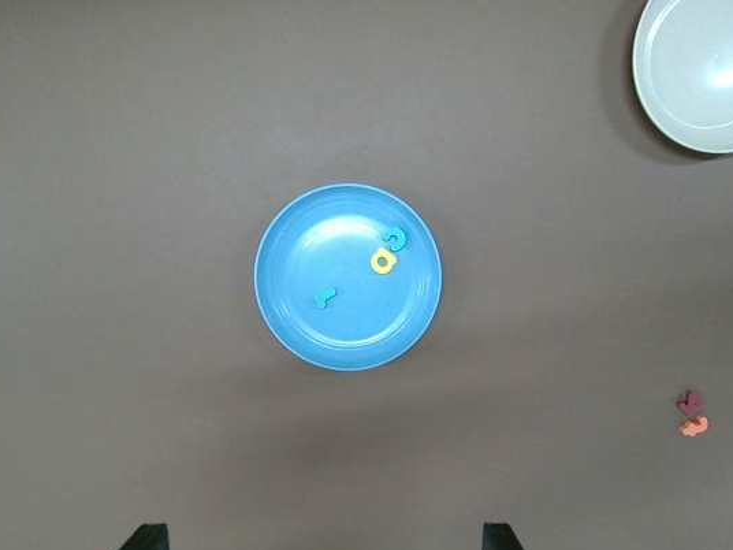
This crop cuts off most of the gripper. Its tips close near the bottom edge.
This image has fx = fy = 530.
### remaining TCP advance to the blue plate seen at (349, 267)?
41.9 cm ahead.

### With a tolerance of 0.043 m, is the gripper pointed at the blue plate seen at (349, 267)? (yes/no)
no

